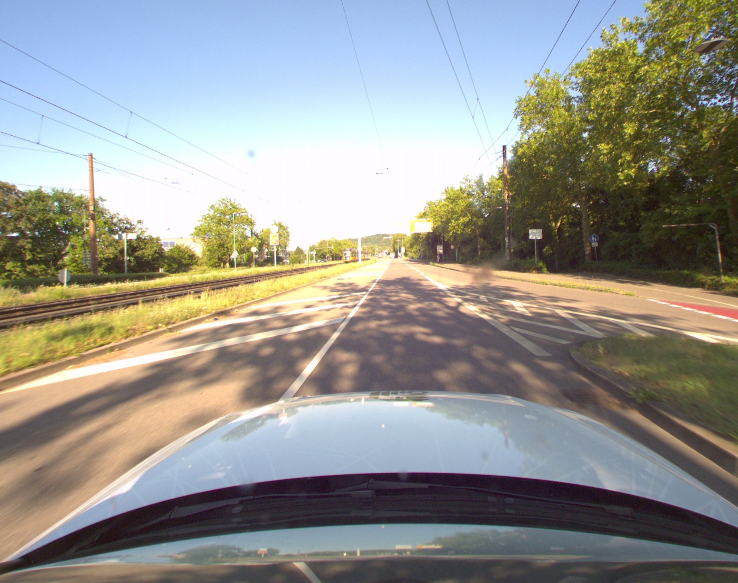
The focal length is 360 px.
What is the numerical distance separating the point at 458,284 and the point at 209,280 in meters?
17.8

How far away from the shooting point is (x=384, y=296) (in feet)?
45.2

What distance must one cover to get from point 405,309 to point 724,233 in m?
17.9

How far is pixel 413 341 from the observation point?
6.52 metres

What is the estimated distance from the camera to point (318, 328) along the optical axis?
792 centimetres

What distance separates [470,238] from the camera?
59.3m

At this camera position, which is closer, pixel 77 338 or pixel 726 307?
pixel 77 338

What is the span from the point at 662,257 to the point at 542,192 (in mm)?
13414

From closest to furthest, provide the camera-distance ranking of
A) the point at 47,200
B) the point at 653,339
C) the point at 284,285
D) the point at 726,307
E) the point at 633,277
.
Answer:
the point at 653,339, the point at 726,307, the point at 284,285, the point at 633,277, the point at 47,200

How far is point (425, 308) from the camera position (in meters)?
10.4

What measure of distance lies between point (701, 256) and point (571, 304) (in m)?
12.1

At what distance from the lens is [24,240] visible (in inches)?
1669

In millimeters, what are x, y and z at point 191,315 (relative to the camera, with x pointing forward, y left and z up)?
(8993, 4191, -523)

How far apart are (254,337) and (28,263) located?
5155cm

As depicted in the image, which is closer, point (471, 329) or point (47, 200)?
point (471, 329)

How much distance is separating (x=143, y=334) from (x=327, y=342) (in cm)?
352

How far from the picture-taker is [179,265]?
67.3 metres

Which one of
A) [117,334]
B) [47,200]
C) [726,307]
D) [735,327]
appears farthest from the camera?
[47,200]

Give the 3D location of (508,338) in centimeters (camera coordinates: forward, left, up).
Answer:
(644, -255, -83)

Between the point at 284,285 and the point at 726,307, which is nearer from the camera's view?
the point at 726,307

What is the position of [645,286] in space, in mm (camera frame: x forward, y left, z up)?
(15445, -12542, 199)

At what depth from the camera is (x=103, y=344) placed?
6.33 meters

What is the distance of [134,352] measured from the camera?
632 cm
